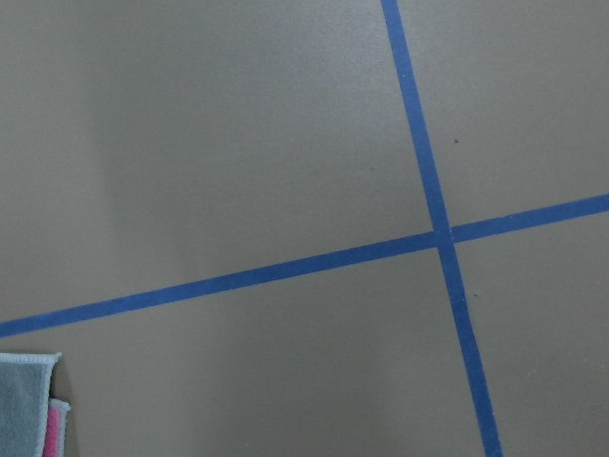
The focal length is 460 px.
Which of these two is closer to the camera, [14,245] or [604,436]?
[604,436]

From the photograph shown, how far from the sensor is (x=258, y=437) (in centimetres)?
29.1

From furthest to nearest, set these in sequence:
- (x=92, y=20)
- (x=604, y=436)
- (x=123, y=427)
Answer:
(x=92, y=20) > (x=123, y=427) > (x=604, y=436)

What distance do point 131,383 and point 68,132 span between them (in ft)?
0.584

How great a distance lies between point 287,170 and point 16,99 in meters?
0.204

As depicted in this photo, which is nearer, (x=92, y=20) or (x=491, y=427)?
(x=491, y=427)

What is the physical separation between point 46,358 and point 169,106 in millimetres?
188

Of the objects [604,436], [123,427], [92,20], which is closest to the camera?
[604,436]

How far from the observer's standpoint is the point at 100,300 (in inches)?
12.15

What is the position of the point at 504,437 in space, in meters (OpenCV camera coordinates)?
(0.120, 0.125, 0.275)

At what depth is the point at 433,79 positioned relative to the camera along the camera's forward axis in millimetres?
295

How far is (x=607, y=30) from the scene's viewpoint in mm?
286

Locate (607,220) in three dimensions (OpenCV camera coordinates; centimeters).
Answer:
(18.3, -0.5, 27.8)

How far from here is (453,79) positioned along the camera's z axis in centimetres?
29.4

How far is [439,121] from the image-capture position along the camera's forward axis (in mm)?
293

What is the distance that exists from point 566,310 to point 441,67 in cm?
16.9

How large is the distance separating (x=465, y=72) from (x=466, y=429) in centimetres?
22.2

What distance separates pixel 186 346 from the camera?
0.985 feet

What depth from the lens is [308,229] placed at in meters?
0.297

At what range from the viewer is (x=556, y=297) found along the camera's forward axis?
0.911ft

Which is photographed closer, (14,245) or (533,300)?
(533,300)

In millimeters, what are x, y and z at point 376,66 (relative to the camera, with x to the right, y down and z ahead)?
(47, -106, 300)

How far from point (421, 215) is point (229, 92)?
15.1cm
